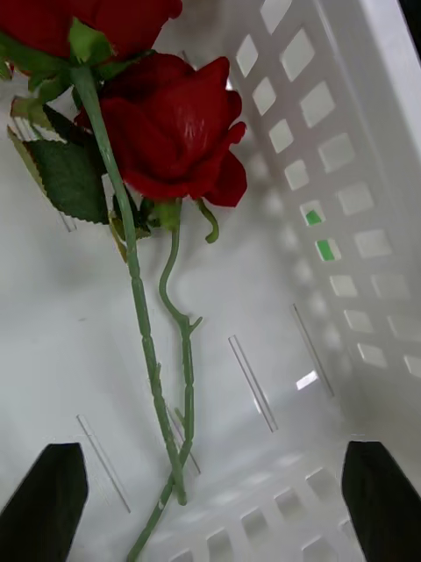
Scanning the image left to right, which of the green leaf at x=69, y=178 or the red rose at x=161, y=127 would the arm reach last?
the red rose

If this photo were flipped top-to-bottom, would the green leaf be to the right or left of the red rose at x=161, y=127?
left

